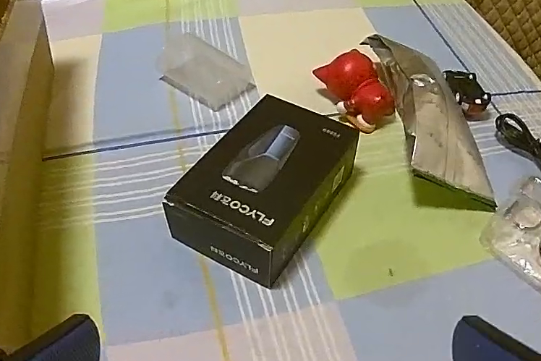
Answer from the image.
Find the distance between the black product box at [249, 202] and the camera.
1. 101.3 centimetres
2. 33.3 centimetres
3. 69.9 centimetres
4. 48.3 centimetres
2.
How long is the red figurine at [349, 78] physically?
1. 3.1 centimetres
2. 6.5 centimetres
2.
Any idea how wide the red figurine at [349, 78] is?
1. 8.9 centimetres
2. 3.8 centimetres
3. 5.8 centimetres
2.
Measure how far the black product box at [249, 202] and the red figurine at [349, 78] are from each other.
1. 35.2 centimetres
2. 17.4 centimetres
2.
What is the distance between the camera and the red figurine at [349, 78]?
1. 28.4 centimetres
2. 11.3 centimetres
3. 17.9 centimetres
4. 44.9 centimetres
4.
